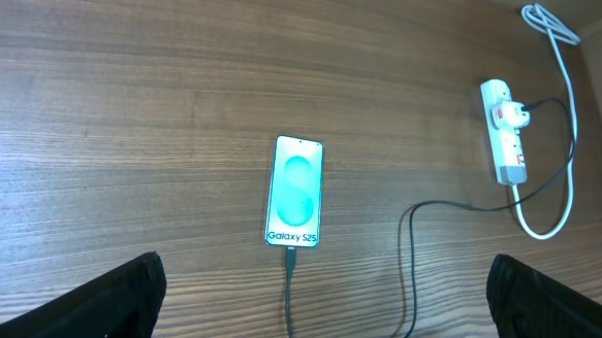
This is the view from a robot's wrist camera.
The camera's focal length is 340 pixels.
Query: I need the approach-axis distance from the fingertips to the phone at pixel [296, 172].
Result: Roughly 32.2 cm
Query: Is the gripper currently to the right of the phone at pixel [296, 172], so that it must move left?
Result: Yes
